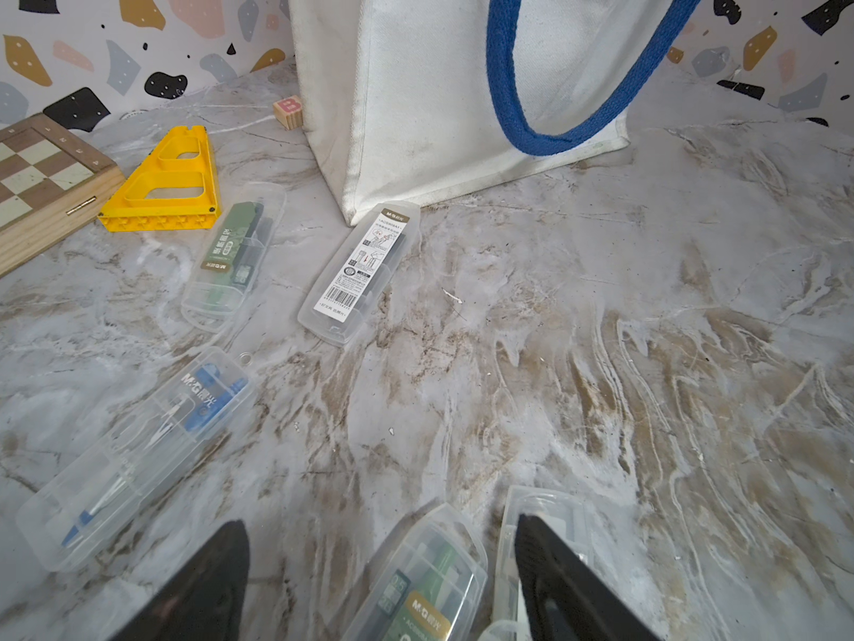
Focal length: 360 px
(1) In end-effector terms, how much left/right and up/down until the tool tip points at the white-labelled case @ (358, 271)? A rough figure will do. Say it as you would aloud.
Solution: Left: two centimetres; up: one centimetre.
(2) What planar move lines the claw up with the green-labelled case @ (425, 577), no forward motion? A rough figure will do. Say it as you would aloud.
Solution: Right: two centimetres; down: nine centimetres.
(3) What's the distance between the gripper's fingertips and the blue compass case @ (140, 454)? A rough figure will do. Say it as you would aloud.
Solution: Eighteen centimetres.
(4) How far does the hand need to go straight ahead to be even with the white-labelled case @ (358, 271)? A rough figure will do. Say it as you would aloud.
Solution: Nineteen centimetres.
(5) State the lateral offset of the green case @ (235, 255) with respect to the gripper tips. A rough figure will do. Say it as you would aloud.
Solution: Left: eleven centimetres.
